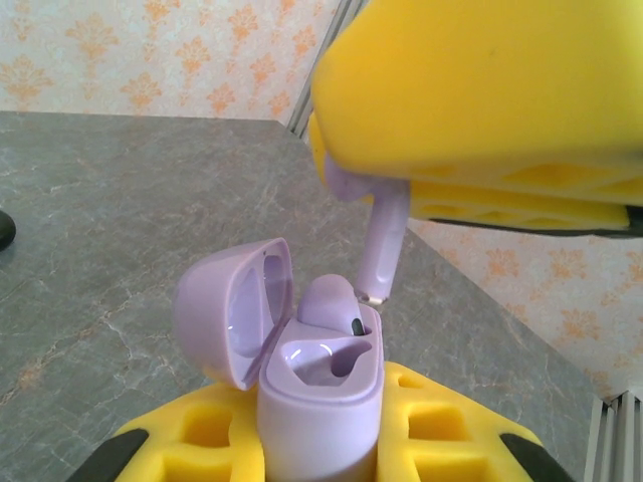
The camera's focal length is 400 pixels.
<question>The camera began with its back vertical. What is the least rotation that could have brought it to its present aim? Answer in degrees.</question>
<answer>32°</answer>
